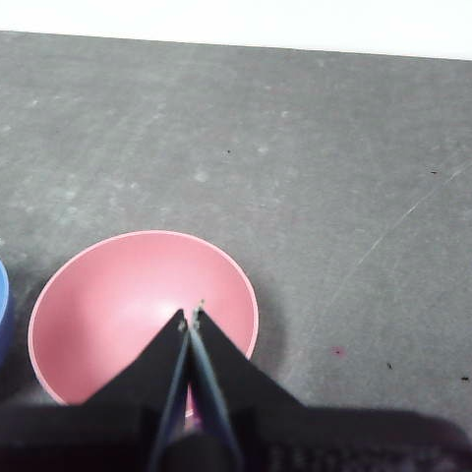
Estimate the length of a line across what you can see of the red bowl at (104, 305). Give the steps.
Real span ≈ 14.9 cm
Edge pixels: (29, 338), (247, 279)
Span in the image = √((247 - 29)² + (338 - 279)²) = 226 px
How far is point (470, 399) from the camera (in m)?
0.319
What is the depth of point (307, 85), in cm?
64.0
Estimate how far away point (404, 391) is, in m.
0.325
